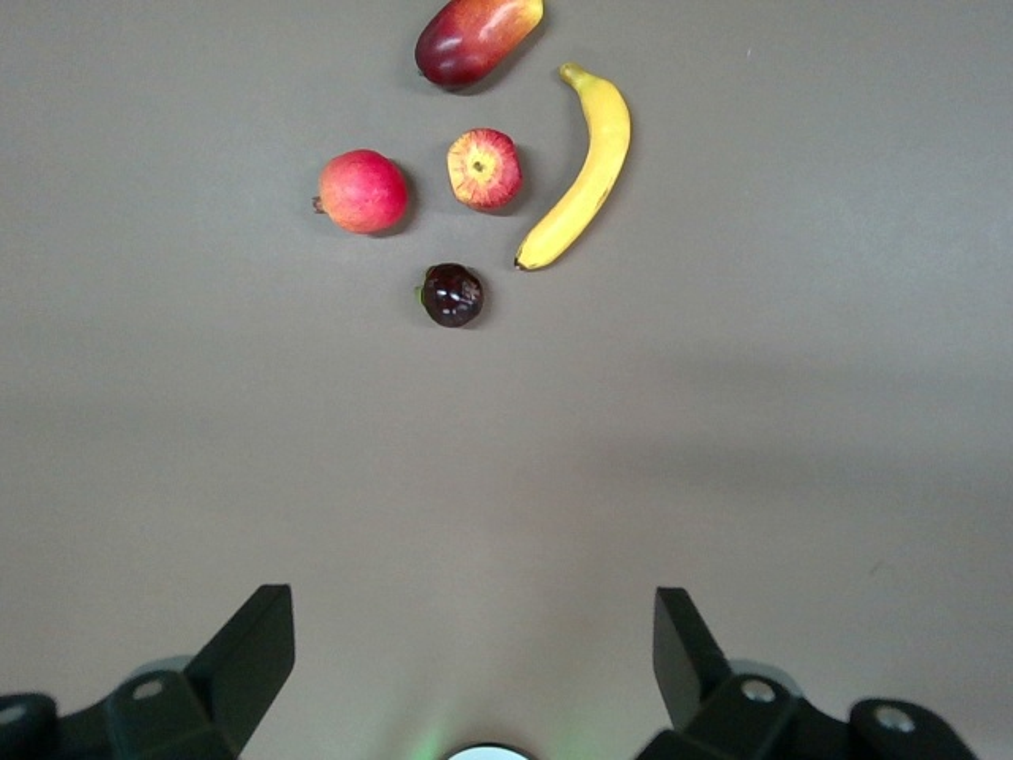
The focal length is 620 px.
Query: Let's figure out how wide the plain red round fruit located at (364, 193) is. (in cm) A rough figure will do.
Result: Maybe 8 centimetres.
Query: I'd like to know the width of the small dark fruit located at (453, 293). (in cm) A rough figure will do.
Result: Maybe 6 centimetres.
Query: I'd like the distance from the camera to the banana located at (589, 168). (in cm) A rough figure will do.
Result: I'd estimate 56 centimetres.
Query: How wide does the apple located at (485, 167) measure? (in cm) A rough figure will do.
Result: Looks like 6 centimetres.
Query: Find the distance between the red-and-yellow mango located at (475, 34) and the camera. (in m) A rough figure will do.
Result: The red-and-yellow mango located at (475, 34) sits about 0.53 metres away.
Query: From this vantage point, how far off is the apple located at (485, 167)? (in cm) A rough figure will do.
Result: 54 centimetres, roughly.
